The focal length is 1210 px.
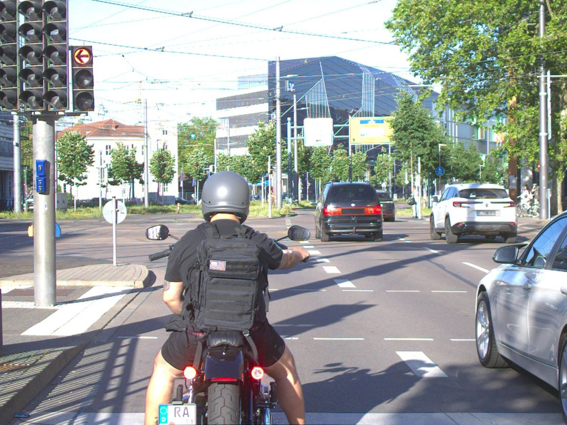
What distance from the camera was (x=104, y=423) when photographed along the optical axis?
310 inches

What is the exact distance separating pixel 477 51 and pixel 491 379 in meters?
58.6

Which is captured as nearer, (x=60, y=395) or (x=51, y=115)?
(x=60, y=395)

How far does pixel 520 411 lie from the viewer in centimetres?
849

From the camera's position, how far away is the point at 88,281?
18.1m

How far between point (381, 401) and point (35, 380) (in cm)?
253

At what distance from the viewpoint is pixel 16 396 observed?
815 centimetres

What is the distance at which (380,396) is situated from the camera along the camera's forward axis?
904 centimetres

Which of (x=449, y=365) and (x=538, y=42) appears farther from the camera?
(x=538, y=42)

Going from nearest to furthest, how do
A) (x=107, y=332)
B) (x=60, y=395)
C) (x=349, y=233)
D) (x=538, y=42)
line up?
(x=60, y=395), (x=107, y=332), (x=349, y=233), (x=538, y=42)

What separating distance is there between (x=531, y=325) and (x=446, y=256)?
17822mm

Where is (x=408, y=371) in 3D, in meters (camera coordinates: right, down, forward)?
(1.05, 1.34, 10.29)

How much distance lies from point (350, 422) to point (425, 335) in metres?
4.79

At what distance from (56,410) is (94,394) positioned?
1.85ft

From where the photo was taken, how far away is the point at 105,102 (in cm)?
1487

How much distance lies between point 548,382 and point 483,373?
65.2 inches

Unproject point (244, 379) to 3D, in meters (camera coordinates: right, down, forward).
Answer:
(-0.19, 0.78, 5.73)

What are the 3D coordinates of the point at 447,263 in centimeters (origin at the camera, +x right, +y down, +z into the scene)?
(327, 101, 2422)

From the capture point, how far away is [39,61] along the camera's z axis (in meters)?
14.7

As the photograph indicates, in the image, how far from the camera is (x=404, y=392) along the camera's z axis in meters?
9.25

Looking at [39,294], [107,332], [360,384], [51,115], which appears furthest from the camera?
[39,294]

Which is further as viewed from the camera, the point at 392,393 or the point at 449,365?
the point at 449,365

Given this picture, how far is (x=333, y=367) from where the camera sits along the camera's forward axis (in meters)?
10.4
